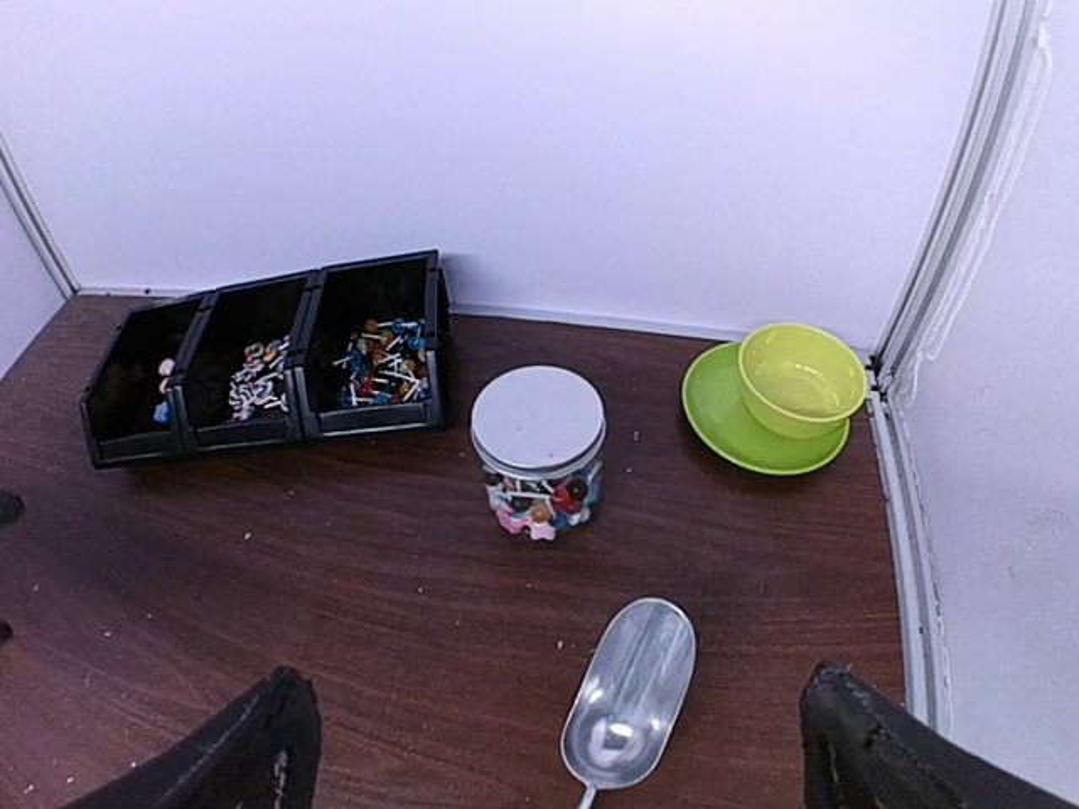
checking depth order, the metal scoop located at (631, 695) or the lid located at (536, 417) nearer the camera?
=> The metal scoop.
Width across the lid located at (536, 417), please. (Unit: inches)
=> 3.2 inches.
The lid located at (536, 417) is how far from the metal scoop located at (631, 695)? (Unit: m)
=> 0.179 metres.
